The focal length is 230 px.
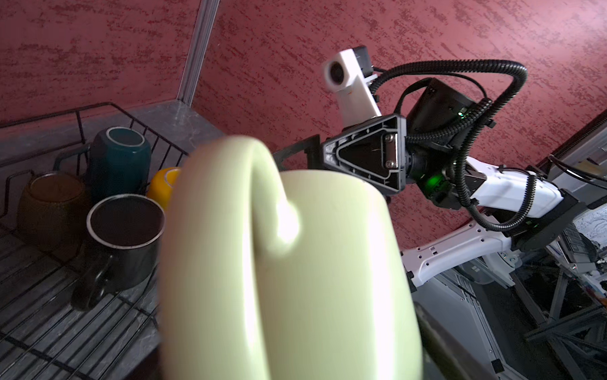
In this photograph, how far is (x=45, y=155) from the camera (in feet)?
1.35

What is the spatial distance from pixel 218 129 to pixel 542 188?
2.571ft

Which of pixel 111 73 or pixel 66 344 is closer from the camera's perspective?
pixel 66 344

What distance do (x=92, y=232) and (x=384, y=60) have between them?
688 millimetres

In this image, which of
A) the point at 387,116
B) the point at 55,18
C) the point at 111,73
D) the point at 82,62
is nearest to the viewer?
the point at 387,116

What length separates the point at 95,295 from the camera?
259 millimetres

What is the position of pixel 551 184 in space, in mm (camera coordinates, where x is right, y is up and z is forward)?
(415, 9, 377)

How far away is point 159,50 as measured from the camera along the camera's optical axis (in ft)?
1.98

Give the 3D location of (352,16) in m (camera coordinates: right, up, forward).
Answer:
(0.128, 0.424, 0.588)

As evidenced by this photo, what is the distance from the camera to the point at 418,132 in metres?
0.26

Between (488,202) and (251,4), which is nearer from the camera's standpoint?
(488,202)

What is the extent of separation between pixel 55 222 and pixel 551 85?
993 millimetres

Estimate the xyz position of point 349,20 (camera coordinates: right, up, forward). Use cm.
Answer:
(12.1, 41.8, 59.4)

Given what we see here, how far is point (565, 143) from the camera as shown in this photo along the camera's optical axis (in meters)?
0.59

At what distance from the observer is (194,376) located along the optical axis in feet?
0.14

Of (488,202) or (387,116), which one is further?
(488,202)

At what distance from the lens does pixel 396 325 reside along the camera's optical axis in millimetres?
67

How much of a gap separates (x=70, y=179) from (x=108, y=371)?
0.23m

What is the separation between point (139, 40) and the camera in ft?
1.76

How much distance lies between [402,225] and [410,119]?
24.59 inches

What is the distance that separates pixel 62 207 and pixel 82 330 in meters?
0.15

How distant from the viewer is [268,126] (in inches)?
30.70

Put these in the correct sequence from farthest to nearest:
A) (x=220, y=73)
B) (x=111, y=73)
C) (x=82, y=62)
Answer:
(x=220, y=73), (x=111, y=73), (x=82, y=62)
